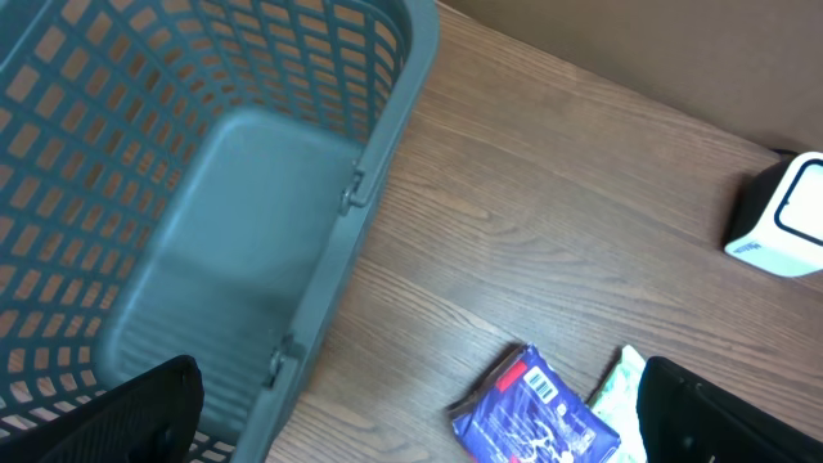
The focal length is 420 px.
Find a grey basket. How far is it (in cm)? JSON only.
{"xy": [203, 116], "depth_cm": 50.1}
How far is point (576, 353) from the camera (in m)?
0.492
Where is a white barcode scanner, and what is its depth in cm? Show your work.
Location: (776, 237)
Opposite edges: (774, 166), (774, 273)
Apparent span = 273 - 166 = 107 px
Actual span ≈ 12.9 cm
Distance from the camera = focal length * actual span / apparent span = 420 * 12.9 / 107 = 50.6 cm
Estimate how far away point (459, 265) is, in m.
0.516
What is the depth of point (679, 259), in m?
0.521
